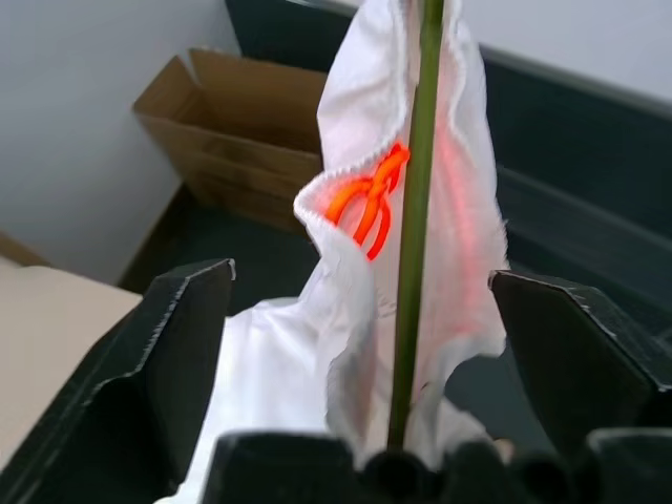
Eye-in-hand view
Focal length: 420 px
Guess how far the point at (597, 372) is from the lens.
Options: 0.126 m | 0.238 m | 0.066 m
0.066 m

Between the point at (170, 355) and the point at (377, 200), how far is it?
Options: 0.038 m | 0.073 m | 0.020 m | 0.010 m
0.073 m

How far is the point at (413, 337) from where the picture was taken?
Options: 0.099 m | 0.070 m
0.099 m

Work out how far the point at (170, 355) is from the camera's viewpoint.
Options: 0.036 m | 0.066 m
0.066 m

